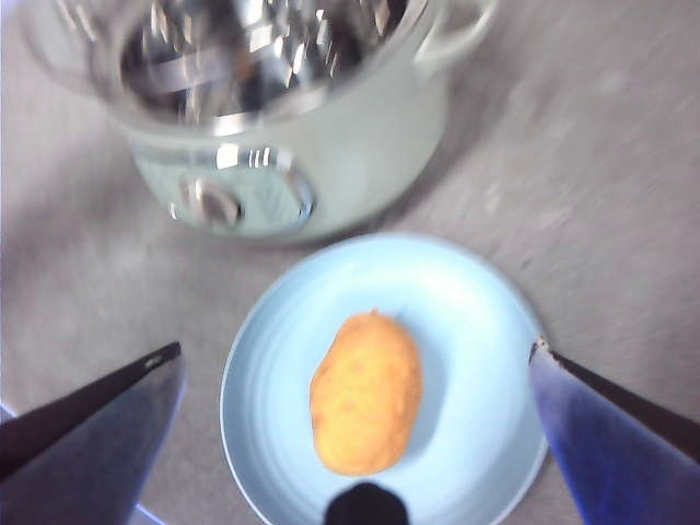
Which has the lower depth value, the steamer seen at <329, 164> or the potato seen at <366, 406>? potato
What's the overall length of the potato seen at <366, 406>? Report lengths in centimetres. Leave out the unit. 9.2
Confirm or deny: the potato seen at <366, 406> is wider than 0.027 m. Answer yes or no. yes
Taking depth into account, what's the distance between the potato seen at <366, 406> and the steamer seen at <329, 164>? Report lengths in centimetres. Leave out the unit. 14.8
